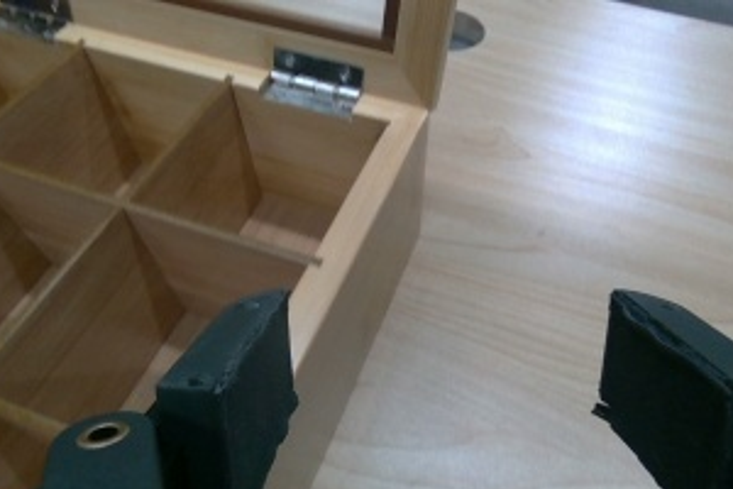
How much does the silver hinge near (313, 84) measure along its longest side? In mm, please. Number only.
38

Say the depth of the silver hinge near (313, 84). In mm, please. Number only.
207

